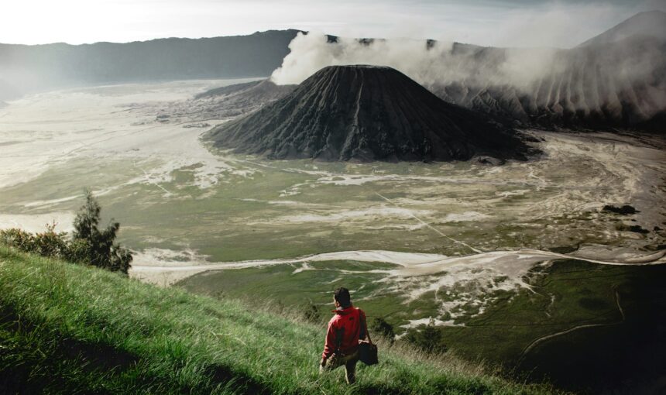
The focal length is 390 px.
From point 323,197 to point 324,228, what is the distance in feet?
52.2

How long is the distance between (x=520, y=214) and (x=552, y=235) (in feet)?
28.9

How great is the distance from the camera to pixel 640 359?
105 feet

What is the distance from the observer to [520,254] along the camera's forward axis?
50781mm

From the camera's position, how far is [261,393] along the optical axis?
16.1 feet

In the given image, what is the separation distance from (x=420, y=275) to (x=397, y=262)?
4.10 meters

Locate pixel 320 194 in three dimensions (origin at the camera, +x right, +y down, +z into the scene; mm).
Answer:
(-2523, -535, 77875)

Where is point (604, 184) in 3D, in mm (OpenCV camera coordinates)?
(54145, -2549, 78688)

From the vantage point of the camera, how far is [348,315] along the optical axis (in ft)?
23.9

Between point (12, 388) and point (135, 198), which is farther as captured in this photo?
point (135, 198)

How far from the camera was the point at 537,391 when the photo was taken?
9883 mm

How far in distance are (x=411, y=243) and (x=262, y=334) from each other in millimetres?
47648

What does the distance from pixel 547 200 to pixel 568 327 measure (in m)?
39.9

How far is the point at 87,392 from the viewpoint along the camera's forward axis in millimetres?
3879

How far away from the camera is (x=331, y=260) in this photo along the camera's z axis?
50.9 meters

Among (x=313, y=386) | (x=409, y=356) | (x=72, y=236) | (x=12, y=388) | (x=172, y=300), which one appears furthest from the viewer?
(x=72, y=236)

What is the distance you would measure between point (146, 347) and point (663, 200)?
290ft

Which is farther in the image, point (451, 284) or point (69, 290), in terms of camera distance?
point (451, 284)

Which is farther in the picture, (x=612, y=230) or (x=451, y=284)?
(x=612, y=230)

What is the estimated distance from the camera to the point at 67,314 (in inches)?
190

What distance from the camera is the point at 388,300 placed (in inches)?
1650

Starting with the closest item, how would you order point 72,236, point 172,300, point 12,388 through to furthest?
point 12,388
point 172,300
point 72,236

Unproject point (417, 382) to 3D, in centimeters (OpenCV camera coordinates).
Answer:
(151, 332, 710)
